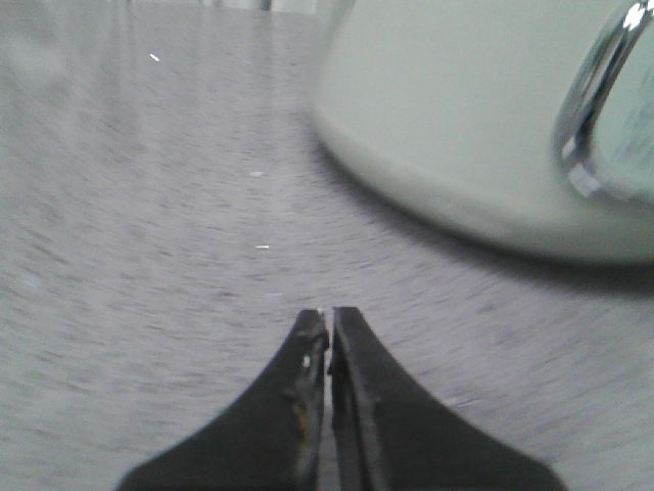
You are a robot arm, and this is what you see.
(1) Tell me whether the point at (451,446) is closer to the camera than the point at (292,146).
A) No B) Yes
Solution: B
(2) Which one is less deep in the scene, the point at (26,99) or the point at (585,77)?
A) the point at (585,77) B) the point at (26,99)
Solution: A
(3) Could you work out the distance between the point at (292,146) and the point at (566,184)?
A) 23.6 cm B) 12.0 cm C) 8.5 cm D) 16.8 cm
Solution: D
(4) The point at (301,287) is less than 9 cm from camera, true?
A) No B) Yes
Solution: A
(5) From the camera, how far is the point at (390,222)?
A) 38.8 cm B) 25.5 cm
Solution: B
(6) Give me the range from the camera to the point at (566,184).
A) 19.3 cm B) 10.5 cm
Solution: A
